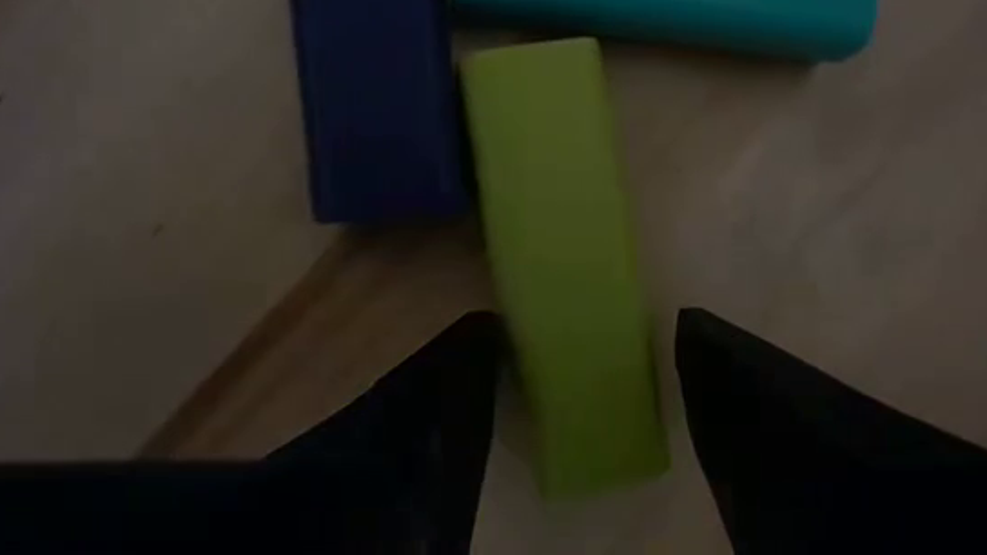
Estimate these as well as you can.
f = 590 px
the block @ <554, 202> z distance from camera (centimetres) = 9.7
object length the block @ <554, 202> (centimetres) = 7.5
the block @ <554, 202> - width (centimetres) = 2.3
